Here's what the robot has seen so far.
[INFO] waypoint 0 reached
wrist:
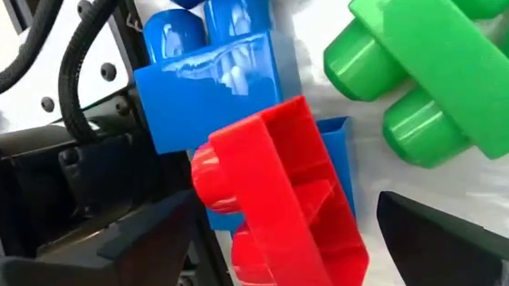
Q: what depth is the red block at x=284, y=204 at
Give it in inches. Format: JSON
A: {"estimate_in": 2.7}
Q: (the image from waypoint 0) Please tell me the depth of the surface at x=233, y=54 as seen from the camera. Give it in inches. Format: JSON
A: {"estimate_in": 4.0}
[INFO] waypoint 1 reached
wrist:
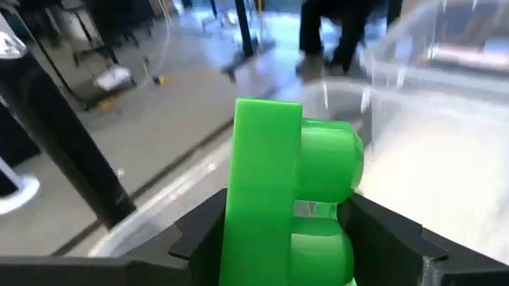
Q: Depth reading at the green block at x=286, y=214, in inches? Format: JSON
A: {"estimate_in": 3.1}
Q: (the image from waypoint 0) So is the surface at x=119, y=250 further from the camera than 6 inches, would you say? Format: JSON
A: {"estimate": false}
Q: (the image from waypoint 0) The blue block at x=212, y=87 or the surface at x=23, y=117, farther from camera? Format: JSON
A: {"estimate": "surface at x=23, y=117"}
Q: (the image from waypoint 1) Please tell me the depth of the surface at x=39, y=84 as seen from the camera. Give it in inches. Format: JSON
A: {"estimate_in": 33.2}
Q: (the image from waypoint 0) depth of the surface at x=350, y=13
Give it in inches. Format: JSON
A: {"estimate_in": 4.7}
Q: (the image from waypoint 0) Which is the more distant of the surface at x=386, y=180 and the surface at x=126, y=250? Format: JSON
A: {"estimate": "surface at x=386, y=180"}
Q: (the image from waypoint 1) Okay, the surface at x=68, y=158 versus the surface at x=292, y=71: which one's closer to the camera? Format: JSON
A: {"estimate": "surface at x=68, y=158"}
